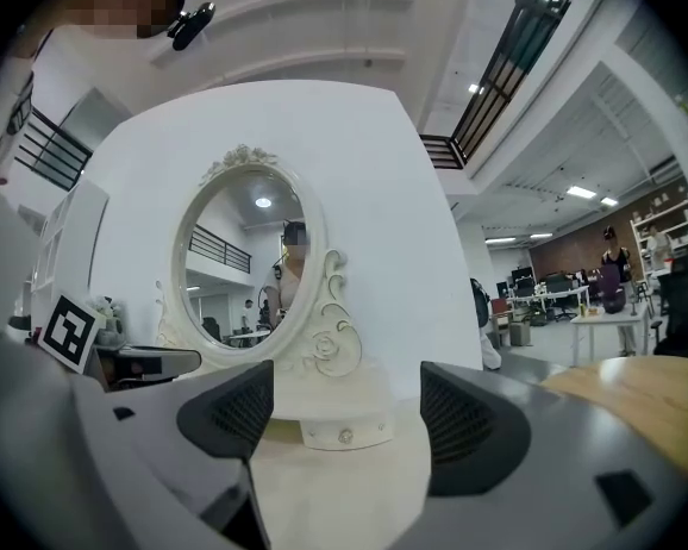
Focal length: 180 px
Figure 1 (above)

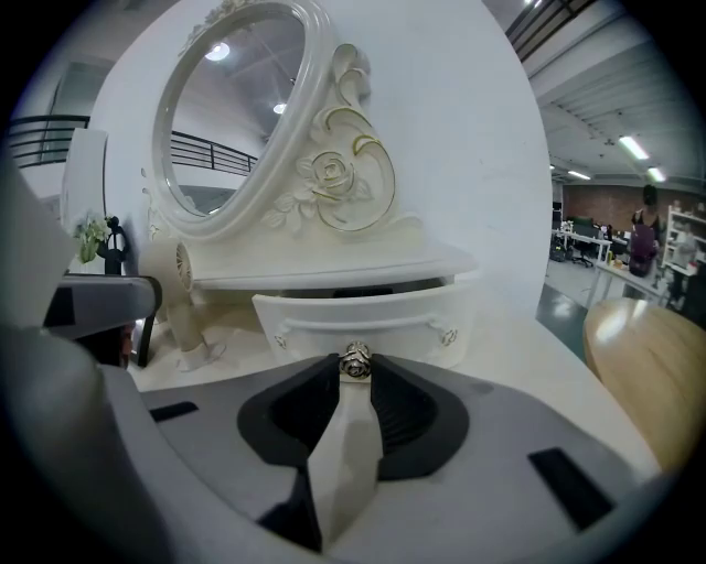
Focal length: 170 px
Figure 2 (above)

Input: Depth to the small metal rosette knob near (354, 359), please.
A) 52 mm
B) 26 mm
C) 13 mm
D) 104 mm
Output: D
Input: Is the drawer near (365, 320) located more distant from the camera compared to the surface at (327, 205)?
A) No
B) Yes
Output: A
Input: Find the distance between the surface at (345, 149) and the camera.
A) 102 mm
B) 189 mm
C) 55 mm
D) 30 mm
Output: B
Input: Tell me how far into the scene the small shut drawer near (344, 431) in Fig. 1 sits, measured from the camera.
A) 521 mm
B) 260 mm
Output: B
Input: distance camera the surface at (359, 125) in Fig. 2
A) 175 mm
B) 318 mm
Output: A
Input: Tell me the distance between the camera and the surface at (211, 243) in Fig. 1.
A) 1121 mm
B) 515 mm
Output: B
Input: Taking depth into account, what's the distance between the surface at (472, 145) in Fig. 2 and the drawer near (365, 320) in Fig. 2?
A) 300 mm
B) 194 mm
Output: A
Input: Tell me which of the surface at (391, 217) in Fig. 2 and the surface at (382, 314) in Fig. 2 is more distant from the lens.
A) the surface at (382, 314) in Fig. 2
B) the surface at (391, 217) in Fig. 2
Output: B
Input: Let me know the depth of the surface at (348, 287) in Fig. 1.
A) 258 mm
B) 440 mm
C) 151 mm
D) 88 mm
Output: B
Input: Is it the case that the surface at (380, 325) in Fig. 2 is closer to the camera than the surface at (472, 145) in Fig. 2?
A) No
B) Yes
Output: B
